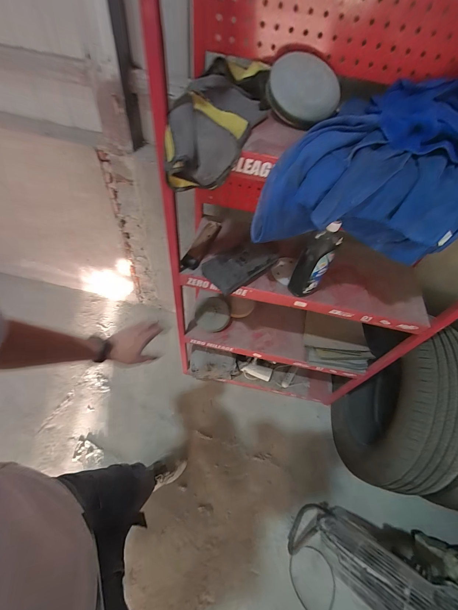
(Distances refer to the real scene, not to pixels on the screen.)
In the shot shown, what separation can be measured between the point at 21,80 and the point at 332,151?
95.3 centimetres

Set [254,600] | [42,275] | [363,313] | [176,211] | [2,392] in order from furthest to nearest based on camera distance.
[42,275] → [2,392] → [254,600] → [363,313] → [176,211]

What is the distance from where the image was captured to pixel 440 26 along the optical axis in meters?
0.517

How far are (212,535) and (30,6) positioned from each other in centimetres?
175.6

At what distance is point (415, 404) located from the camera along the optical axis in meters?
0.797

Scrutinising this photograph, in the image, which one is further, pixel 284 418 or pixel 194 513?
pixel 284 418

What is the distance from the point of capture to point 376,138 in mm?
486

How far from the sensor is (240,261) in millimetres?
772

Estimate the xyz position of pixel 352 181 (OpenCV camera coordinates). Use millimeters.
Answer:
(217, -217, 468)

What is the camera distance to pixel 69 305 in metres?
1.559

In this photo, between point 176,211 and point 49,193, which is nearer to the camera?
point 176,211

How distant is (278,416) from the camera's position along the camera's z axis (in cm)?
130.7

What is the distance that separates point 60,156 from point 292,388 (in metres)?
1.381

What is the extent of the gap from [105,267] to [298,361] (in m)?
1.036

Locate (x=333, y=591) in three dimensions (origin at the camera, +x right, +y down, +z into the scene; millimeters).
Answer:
(379, 1038, 966)

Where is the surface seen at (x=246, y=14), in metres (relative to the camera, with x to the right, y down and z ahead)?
(0.034, -0.582, 0.534)

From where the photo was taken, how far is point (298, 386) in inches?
52.98

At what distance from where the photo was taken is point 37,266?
56.49 inches

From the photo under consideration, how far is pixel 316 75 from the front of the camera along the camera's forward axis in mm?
539

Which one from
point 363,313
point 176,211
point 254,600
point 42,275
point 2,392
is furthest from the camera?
point 42,275

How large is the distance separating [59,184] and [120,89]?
0.486m

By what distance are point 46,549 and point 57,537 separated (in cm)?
2.4

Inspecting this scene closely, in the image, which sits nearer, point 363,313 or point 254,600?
point 363,313
